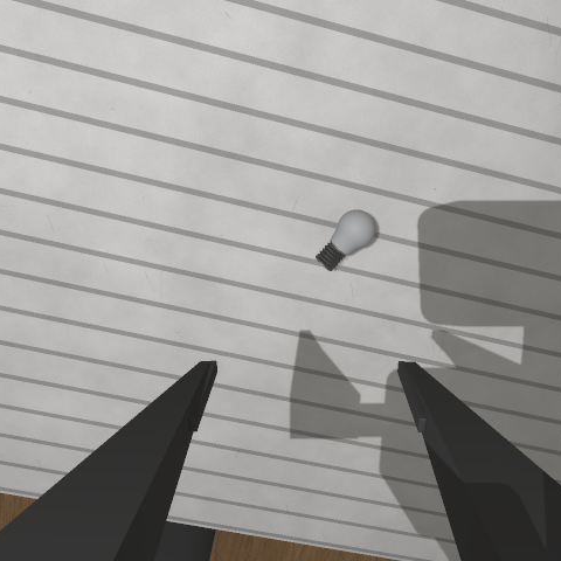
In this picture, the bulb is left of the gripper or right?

Right

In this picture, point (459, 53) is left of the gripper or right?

Right

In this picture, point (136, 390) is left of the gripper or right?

Left

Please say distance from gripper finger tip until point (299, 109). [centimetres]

15.6cm

